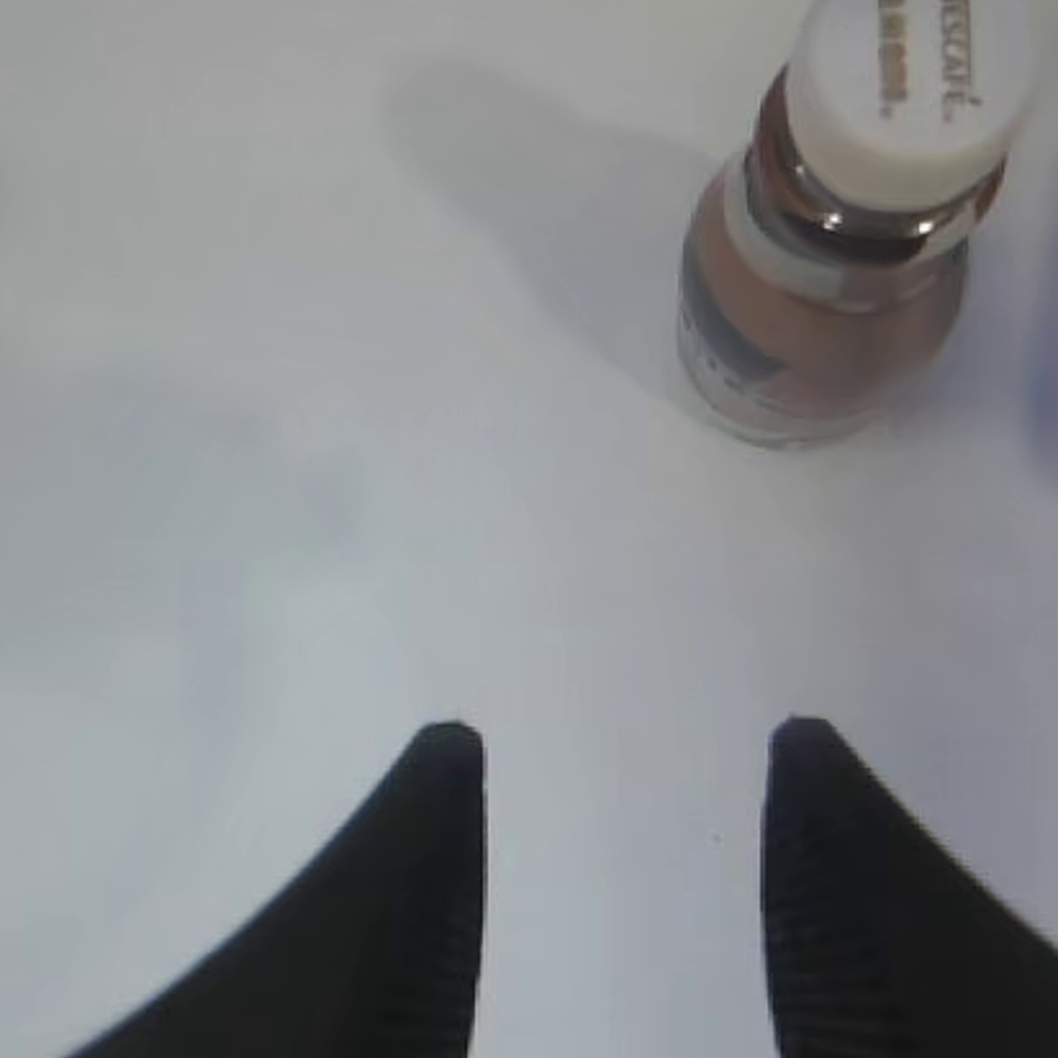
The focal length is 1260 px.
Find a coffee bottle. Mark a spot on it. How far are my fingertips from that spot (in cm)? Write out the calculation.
Where the fingertips would meet: pixel (625, 812), depth ≈ 12.0 cm
Coffee bottle: pixel (846, 214), depth ≈ 18.4 cm
Forward = object depth − fingertip depth = 18.4 − 12.0 = 6.4 cm
Right of the fingertips ≈ 3.3 cm
Down from the fingertips ≈ -7.0 cm
Straight-line distance = √(forward² + right² + down²) = √(6.4² + 3.3² + (-7.0)²) = 10.0 cm
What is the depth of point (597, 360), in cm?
33.0
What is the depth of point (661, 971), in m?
0.310
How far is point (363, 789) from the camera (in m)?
0.319
